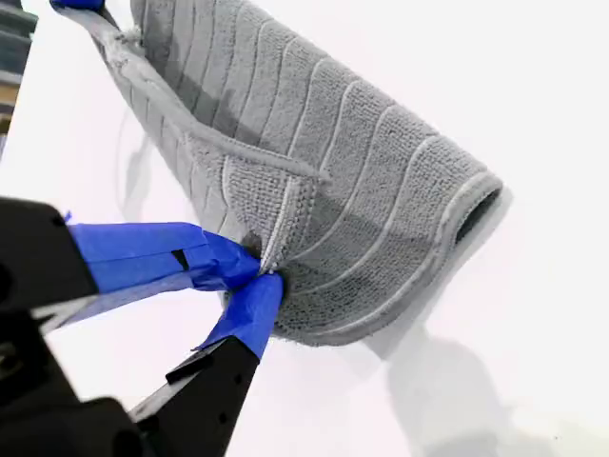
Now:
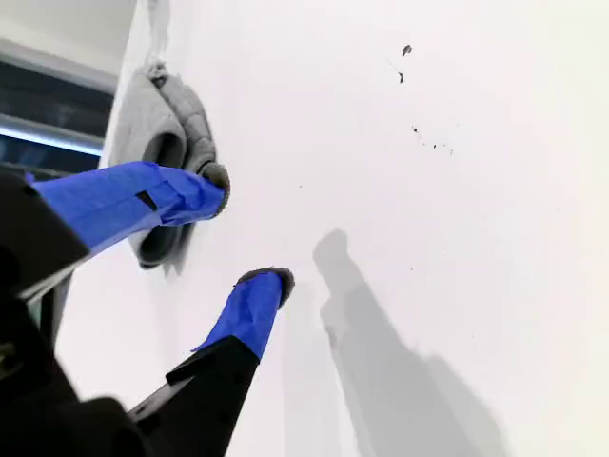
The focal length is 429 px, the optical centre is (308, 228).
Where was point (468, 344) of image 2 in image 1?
out of view
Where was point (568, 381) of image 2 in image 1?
out of view
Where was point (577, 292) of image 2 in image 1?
out of view
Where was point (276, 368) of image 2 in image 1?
[419, 335]
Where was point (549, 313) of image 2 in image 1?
out of view
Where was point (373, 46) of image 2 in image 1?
out of view
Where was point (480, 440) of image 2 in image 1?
out of view
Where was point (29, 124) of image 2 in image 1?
out of view
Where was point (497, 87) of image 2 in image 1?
out of view
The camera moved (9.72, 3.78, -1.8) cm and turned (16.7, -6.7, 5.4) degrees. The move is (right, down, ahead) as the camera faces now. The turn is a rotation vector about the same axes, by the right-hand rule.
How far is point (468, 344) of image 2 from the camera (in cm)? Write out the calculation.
Match in image 1: out of view, so can't triangulate
Depth ≈ 11.7 cm
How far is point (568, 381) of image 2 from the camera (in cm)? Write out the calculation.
Match in image 1: out of view, so can't triangulate
Depth ≈ 9.5 cm
